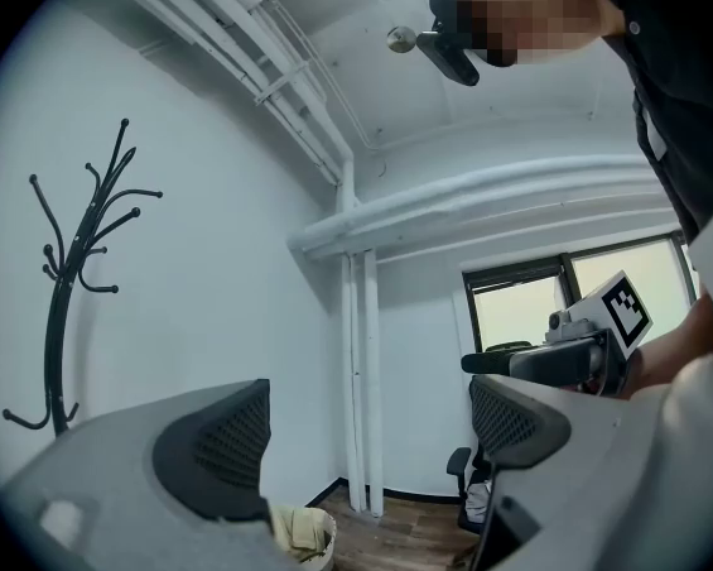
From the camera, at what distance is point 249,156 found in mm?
1117

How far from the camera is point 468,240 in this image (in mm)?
1273

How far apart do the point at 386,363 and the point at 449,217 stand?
1.07 metres

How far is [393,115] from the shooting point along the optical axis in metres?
1.52

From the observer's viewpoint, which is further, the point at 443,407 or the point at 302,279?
the point at 302,279

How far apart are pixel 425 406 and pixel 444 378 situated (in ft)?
0.75

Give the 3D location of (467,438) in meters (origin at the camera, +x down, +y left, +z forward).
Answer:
(0.985, -0.690, 0.893)

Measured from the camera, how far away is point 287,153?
1468mm

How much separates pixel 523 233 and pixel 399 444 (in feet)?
5.88

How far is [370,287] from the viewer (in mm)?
1304

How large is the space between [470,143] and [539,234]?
3.477ft

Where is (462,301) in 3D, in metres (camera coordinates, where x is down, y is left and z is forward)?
(0.106, -0.716, 1.172)

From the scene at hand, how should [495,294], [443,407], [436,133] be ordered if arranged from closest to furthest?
1. [443,407]
2. [495,294]
3. [436,133]

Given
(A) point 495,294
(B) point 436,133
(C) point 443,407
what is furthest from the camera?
(B) point 436,133

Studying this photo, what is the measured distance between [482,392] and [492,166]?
1898 mm

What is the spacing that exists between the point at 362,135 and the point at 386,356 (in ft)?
6.46

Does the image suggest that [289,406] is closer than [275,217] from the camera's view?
Yes

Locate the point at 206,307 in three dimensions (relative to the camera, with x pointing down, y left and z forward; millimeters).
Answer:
(104, 729, 800)

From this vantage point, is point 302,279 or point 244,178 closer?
point 244,178

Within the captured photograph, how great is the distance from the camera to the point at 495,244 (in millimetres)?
1181

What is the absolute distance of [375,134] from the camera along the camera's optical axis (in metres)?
1.72

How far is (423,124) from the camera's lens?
155.1cm

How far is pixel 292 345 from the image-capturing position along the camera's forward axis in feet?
4.05
